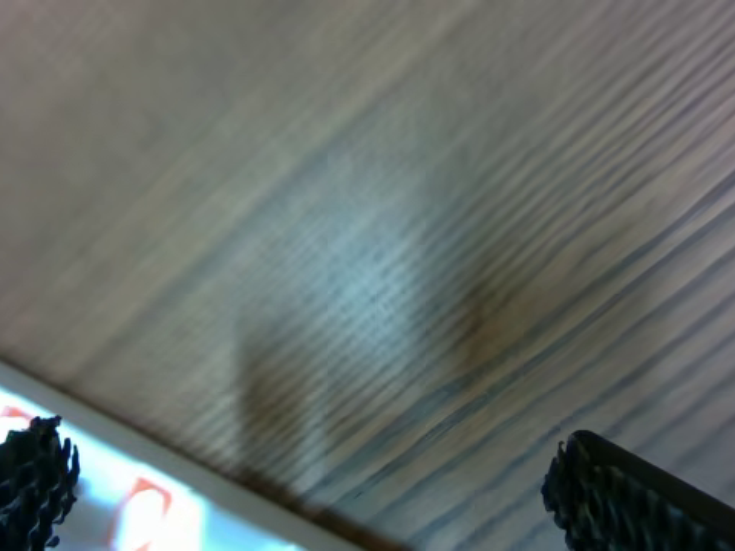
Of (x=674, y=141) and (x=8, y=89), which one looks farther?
(x=8, y=89)

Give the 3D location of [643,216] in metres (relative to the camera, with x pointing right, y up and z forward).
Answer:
(0.082, 0.018, 0.155)

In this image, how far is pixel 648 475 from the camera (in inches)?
3.09

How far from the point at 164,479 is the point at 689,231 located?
0.176m

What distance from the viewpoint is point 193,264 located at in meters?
0.175

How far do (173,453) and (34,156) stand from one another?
129 mm

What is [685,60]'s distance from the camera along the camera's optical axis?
6.13 inches

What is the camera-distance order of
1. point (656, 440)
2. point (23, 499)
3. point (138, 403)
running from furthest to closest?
point (138, 403) > point (656, 440) > point (23, 499)

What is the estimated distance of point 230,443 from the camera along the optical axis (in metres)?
0.170

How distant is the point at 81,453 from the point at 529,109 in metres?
0.182

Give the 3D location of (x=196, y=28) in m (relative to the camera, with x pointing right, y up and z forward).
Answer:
(-0.064, 0.092, 0.179)

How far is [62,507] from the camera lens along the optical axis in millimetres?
85

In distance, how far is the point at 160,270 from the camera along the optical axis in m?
0.177

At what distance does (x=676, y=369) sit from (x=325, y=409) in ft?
0.348

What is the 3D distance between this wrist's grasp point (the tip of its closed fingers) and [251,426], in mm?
83

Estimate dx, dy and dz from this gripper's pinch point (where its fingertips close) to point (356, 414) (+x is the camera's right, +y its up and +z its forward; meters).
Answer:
(0.005, -0.011, 0.070)

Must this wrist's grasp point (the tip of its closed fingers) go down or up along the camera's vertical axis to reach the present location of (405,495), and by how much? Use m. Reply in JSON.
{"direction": "down", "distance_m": 0.036}

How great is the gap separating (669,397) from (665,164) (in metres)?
0.069

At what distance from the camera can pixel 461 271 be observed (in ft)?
0.531

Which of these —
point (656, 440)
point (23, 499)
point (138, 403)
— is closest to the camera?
point (23, 499)

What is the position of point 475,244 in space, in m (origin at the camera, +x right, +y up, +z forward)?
(0.034, 0.010, 0.162)

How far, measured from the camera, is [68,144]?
185 millimetres

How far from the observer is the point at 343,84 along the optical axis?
170 millimetres

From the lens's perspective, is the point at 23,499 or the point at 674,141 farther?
the point at 674,141

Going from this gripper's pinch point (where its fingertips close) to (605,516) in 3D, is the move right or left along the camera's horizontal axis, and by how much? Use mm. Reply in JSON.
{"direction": "right", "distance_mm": 48}

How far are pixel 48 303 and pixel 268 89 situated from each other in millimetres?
118
